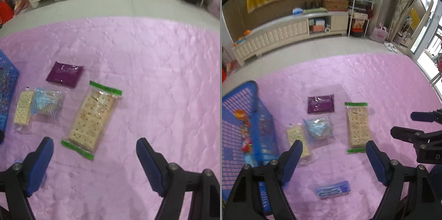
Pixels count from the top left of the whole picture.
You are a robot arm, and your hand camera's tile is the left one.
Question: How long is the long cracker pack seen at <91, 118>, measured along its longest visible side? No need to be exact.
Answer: 0.11 meters

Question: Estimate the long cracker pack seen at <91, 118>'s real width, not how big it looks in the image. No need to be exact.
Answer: 0.05 meters

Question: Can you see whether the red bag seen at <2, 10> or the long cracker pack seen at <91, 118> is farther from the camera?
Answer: the red bag

